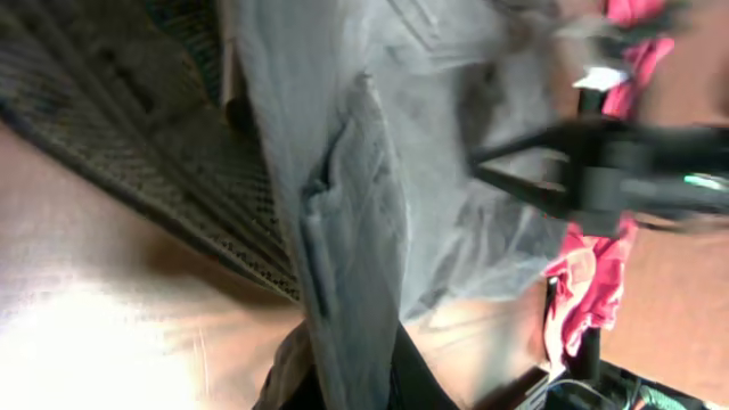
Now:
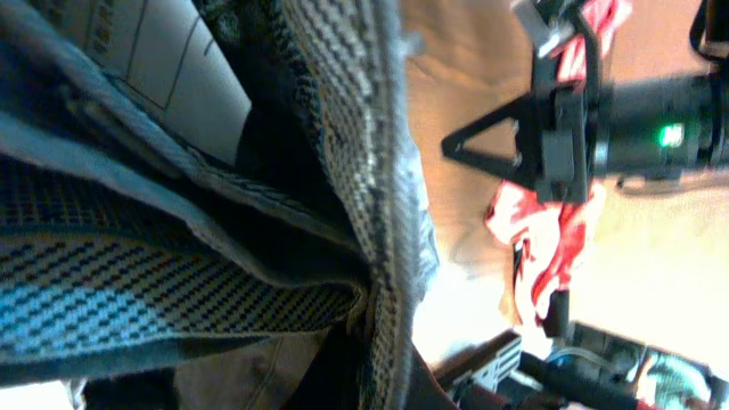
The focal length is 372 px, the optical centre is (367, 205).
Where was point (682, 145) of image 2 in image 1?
out of view
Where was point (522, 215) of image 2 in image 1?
[560, 249]
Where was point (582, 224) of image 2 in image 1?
[617, 262]
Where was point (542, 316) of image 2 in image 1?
[571, 353]
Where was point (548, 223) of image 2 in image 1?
[585, 258]
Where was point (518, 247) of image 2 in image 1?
[553, 281]
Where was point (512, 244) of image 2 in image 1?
[547, 277]
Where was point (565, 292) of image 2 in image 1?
[597, 330]
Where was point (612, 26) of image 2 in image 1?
[651, 60]
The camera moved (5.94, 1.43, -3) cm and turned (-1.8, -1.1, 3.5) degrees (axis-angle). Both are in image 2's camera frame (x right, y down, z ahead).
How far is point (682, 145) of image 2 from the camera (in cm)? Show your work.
In image 1: out of view, so can't triangulate
Depth: about 19.0 cm
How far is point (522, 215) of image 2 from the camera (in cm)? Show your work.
In image 1: (560, 249)
Lens distortion: small
Corrected for the turn = (560, 249) rotated by (1.8, 1.1, -3.5) degrees = (571, 225)
Disparity in x = 571 - 522 = 49 px
Pixels from centre = 571 - 367 = 204 px
Depth = (focal length * move right - pixels from centre * move ahead) / disparity = (372 * 5.94 - 204 * (-3)) / 49 = (2209.68 - (-612)) / 49 = 2821.68 / 49 = 57.6 cm
